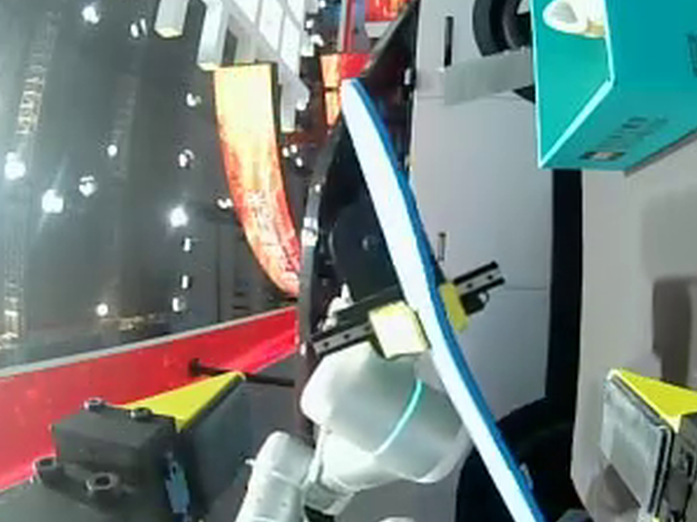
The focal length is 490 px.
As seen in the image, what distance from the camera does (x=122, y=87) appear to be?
5.736 meters

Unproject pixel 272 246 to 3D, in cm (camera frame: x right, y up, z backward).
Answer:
(-108.4, 18.9, -702.2)

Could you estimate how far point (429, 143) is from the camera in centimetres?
266.1

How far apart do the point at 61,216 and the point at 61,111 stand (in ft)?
4.010

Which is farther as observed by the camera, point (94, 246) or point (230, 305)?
point (230, 305)

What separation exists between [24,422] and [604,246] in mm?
5969

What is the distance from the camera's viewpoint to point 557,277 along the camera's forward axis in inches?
100.64

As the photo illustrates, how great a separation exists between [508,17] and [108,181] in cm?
514.8

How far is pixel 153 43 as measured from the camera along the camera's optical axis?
6.037m

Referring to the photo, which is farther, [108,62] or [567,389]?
[108,62]

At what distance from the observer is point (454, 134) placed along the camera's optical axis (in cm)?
263.4

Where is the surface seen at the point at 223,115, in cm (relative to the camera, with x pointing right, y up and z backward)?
(-187.8, 206.3, -691.4)

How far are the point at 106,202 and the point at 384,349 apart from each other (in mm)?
6366

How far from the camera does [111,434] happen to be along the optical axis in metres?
0.075

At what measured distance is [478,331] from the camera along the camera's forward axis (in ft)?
8.648

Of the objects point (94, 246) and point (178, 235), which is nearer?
point (94, 246)

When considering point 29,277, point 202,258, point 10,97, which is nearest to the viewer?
point 10,97

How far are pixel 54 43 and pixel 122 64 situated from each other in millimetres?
1080

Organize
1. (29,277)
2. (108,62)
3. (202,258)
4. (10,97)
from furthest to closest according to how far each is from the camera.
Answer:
1. (202,258)
2. (108,62)
3. (29,277)
4. (10,97)

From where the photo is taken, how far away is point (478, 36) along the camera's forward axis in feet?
8.429

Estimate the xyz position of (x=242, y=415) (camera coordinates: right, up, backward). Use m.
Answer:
(-0.026, -0.037, -0.115)

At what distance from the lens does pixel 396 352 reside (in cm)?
26.1

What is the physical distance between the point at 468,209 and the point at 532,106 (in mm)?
696
